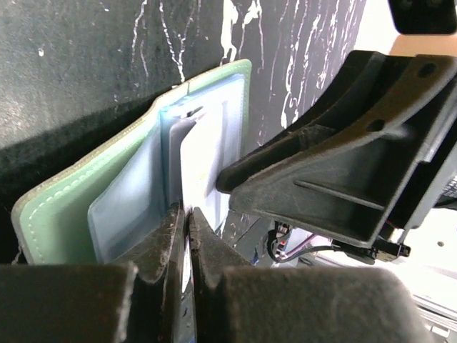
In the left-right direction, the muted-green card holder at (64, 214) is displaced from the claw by 37 mm to the left.
